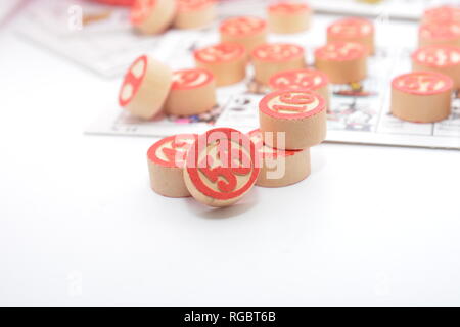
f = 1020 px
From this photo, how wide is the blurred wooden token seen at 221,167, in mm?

Approximately 21 mm

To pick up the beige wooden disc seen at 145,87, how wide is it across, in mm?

Approximately 19 mm

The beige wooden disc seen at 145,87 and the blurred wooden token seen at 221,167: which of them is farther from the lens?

The beige wooden disc

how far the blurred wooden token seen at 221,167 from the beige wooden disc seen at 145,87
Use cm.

Approximately 6.3 cm

